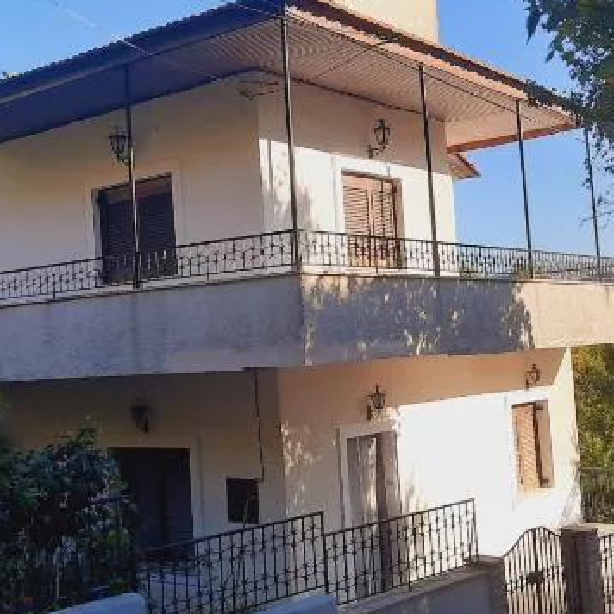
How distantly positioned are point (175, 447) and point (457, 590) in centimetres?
413

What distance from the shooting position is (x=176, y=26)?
906 cm

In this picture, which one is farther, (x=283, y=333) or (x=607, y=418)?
(x=607, y=418)

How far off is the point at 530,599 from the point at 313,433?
2927 millimetres

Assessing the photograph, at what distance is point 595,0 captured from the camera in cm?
587

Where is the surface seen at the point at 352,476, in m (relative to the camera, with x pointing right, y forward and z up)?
(0.56, 11.57, -2.10)

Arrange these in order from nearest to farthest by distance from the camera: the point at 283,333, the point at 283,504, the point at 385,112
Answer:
the point at 283,333 → the point at 283,504 → the point at 385,112

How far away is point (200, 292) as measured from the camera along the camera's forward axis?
8.79m

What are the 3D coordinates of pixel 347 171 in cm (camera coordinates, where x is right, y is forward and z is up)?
(55, 1273, 186)

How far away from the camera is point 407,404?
12.4m

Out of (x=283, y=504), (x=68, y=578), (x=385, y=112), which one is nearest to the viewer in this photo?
(x=68, y=578)

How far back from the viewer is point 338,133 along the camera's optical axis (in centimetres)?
1259

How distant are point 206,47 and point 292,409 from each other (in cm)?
411

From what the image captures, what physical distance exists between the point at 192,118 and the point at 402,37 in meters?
3.22

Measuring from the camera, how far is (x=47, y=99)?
1128cm

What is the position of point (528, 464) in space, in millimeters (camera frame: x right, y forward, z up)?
(3539, 15227, -2527)

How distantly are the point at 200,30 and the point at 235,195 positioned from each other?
2.82m

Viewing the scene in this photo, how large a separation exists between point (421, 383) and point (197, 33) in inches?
226

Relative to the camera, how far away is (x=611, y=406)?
1998cm

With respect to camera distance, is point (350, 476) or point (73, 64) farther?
point (350, 476)

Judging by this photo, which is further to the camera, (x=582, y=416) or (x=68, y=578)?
(x=582, y=416)

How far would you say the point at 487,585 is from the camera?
30.3 feet

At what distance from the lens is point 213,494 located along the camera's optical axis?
11164mm
